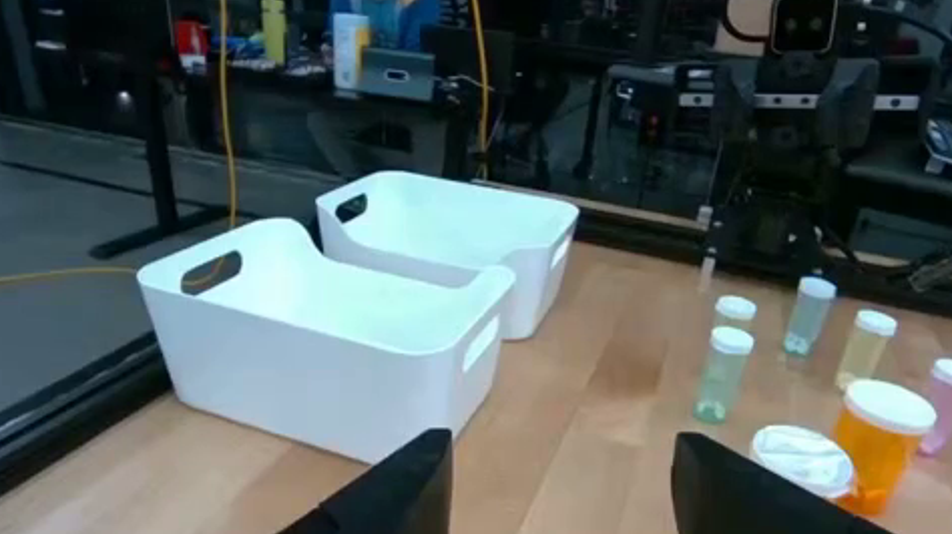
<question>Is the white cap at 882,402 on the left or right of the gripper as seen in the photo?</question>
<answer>Right.</answer>
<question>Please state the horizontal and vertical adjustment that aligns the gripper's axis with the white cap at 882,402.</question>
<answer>Right: 191 millimeters, then down: 89 millimeters.</answer>
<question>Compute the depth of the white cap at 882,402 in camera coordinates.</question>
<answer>Approximately 347 millimeters.</answer>
